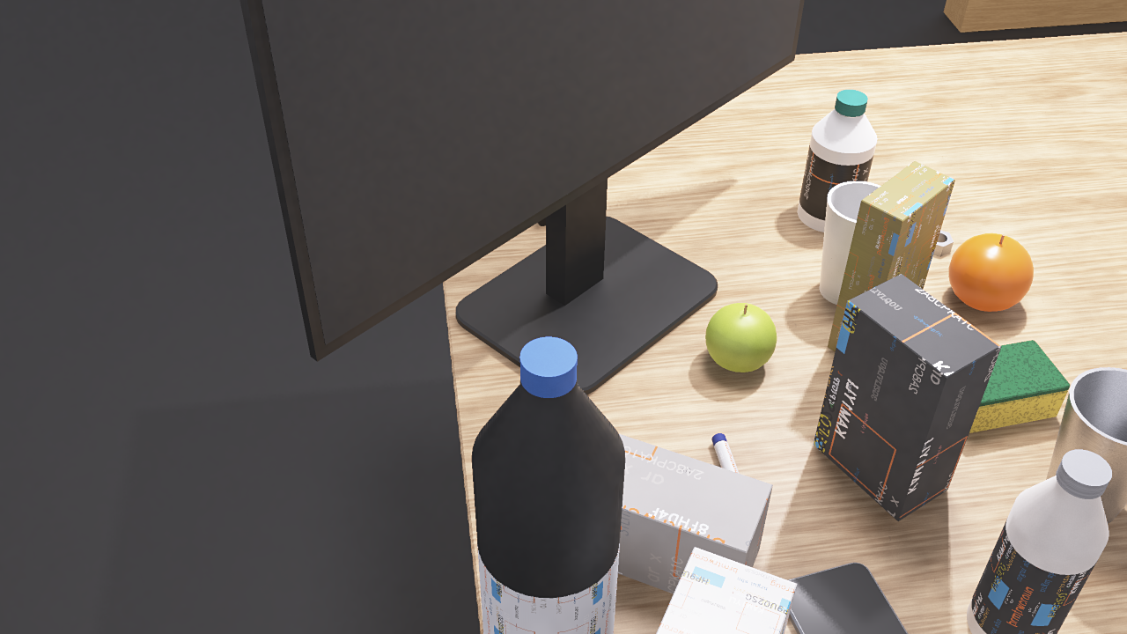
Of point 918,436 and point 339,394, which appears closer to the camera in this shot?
point 918,436

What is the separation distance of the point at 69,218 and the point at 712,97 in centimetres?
173.6

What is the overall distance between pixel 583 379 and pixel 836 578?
27.8 cm

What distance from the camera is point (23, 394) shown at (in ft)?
6.500

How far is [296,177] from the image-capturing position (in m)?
0.728

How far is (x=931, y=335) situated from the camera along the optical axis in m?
0.822

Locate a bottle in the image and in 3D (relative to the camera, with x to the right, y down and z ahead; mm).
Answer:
[836,155], at (270, -159, 1113)

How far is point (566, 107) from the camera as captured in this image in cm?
90.8

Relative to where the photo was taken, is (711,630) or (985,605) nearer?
(711,630)

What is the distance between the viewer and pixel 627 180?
48.88 inches

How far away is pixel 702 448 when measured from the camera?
3.137 ft

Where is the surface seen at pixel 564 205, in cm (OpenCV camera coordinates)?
(0.1, -9.8, 99.5)

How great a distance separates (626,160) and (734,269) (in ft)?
0.619

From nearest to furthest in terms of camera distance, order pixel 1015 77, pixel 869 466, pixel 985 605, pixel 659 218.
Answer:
pixel 985 605, pixel 869 466, pixel 659 218, pixel 1015 77

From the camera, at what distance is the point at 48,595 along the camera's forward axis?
5.510 ft

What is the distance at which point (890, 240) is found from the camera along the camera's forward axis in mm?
933

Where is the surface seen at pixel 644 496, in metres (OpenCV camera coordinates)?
(0.058, 0.130, 0.817)

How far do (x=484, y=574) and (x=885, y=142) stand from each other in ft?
2.708
